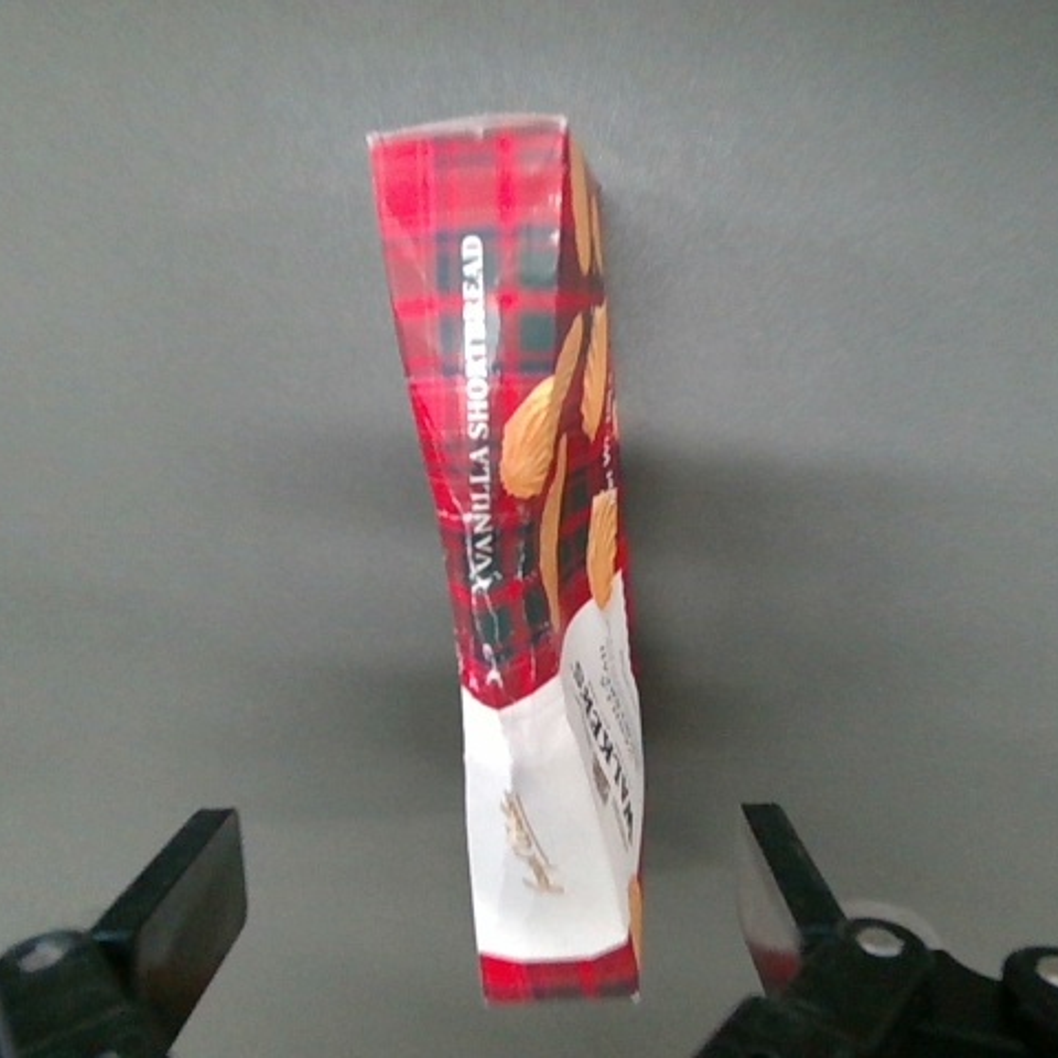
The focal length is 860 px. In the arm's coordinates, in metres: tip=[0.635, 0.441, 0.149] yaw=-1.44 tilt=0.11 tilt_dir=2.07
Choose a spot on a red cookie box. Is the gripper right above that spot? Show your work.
Red cookie box: at (530, 552)
Spot straight below the gripper: (505, 744)
Error right in the picture ≈ 0.006 m
Error up in the picture ≈ 0.044 m
Picture right, in the arm's axes = (cos(yaw), sin(yaw)) = (cos(-1.44), sin(-1.44)) = (0.130, -0.991)
Picture up, in the arm's axes = (-sin(yaw), cos(yaw)) = (0.991, 0.130)
Move = error right × picture right + error up × picture up = 0.006 × (0.130, -0.991) + 0.044 × (0.991, 0.130) = (0.044, 0.000) m
Target = tip + move = (0.635, 0.441) + (0.044, 0.000) = (0.679, 0.441) m
Distance to move = √(0.044² + 0.000²) = 0.044 m
Lined up (within 0.02 m)? 0.044 ≥ 0.02, so no
